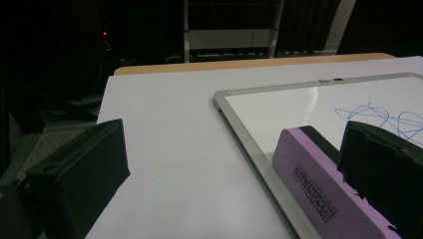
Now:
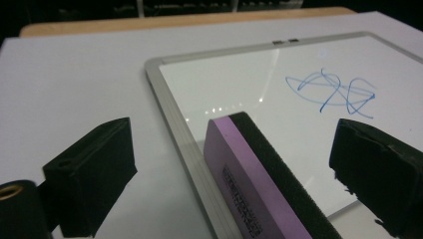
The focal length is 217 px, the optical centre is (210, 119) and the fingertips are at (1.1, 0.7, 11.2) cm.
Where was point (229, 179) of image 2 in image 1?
[302, 176]
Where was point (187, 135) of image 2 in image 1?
[255, 148]
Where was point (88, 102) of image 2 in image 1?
[170, 122]
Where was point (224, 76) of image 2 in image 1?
[280, 106]
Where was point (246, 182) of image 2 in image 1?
[321, 172]
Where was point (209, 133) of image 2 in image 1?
[281, 141]
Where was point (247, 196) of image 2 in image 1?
[321, 185]
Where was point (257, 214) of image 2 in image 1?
[332, 198]
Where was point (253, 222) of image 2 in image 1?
[327, 207]
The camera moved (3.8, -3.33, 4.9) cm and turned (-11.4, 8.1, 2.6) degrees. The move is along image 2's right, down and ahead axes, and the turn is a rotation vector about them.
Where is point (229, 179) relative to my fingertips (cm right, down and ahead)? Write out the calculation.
In image 1: (302, 176)
Lens distortion: small
Without the rotation = (302, 176) rotated by (11.4, -8.1, -2.6) degrees = (267, 127)
Shift in y = 127 - 179 = -52 px
Pixels from centre = 127 - 119 = 8 px
Depth = (focal length · move down - pixels from centre · move ahead) / shift = (217 · (-3.33) - 8 · 4.9) / (-52) = (-722.61 - 39.2) / (-52) = -761.81 / (-52) = 14.7 cm
Right of the camera = (x - centre x) · depth / focal length = (229 - 210) · 14.7 / 217 = 1.3 cm
Down from the camera = (y - centre y) · depth / focal length = (179 - 119) · 14.7 / 217 = 4.1 cm
From the fingertips = (right, down, depth) - fingertips = (1.3, 4.1, 14.7) - (1.1, 0.7, 11.2) = (0.2, 3.4, 3.5) cm
If I closed now, would that point be between the fingertips? no
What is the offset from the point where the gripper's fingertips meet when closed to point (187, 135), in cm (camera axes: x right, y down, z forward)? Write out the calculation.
In image 1: (255, 148)
Lens distortion: small
Without the rotation = (255, 148) rotated by (11.4, -8.1, -2.6) degrees = (224, 103)
Shift in x = 224 - 187 = 37 px
Pixels from centre = 224 - 210 = 14 px
Depth = (focal length · move right - pixels from centre · move ahead) / shift = (217 · 3.8 - 14 · 4.9) / 37 = (824.6 - 68.6) / 37 = 756 / 37 = 20.4 cm
Right of the camera = (x - centre x) · depth / focal length = (187 - 210) · 20.4 / 217 = -2.2 cm
Down from the camera = (y - centre y) · depth / focal length = (135 - 119) · 20.4 / 217 = 1.5 cm
From the fingertips = (right, down, depth) - fingertips = (-2.2, 1.5, 20.4) - (1.1, 0.7, 11.2) = (-3.3, 0.8, 9.2) cm
If I closed now, would that point be between the fingertips? no
